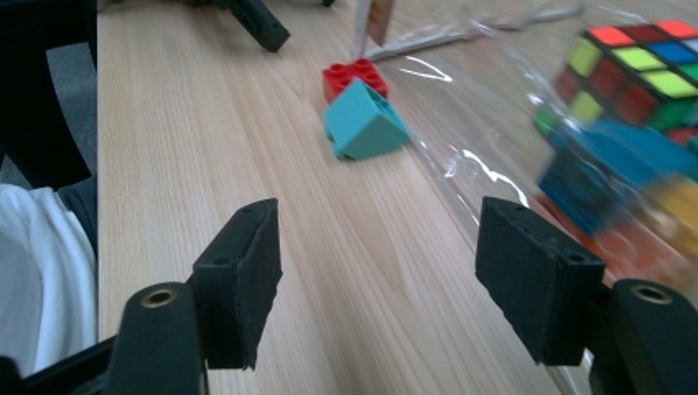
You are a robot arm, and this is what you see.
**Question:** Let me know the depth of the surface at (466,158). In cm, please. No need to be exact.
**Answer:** about 20 centimetres

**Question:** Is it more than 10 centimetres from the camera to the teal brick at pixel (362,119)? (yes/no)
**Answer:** yes

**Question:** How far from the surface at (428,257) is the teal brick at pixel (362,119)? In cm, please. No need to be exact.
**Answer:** about 8 centimetres

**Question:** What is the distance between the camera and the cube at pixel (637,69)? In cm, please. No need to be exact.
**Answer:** about 15 centimetres

